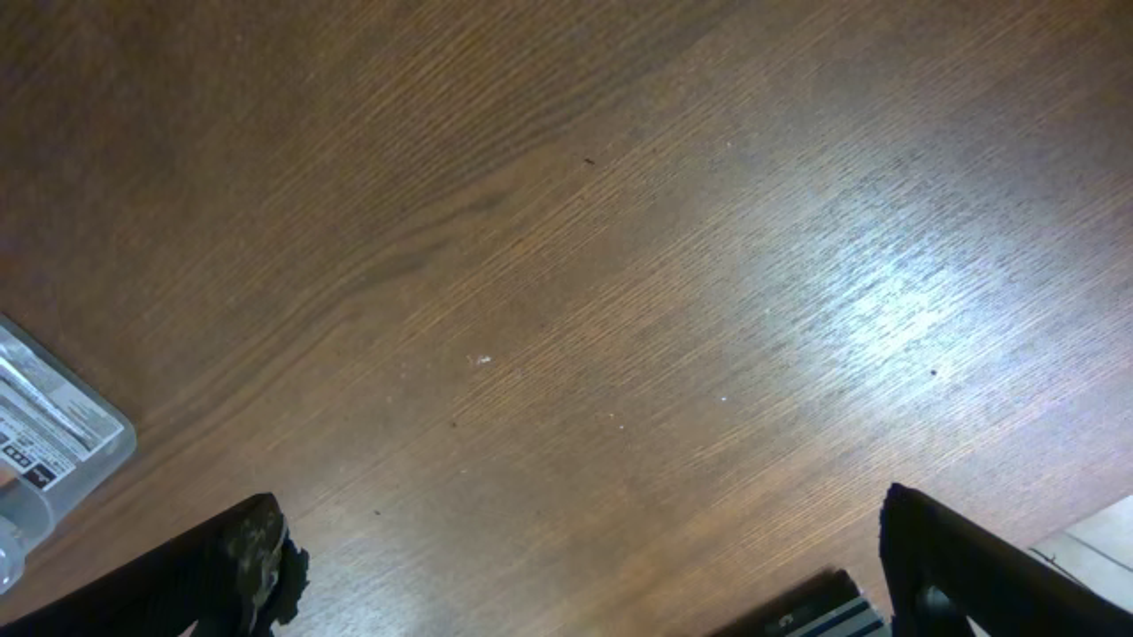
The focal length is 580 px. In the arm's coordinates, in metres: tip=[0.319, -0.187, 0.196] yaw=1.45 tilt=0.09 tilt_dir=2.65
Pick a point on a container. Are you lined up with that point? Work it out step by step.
Container: at (68, 441)
Spot straight below the gripper: (549, 249)
Error right in the image ~ -0.235 m
Error up in the image ~ -0.087 m
Image right, in the arm's axes = (cos(yaw), sin(yaw)) = (cos(1.45), sin(1.45)) = (0.121, 0.993)
Image up, in the arm's axes = (-sin(yaw), cos(yaw)) = (-0.993, 0.121)
Move = error right * image right + error up * image up = -0.235 * (0.121, 0.993) + (-0.087) * (-0.993, 0.121) = (0.058, -0.244) m
New position = tip + move = (0.319, -0.187) + (0.058, -0.244) = (0.377, -0.431) m
Distance to move = sqrt(0.058**2 + (-0.244)**2) = 0.251 m
Lined up (within 0.02 m)? 0.251 >= 0.02, so no
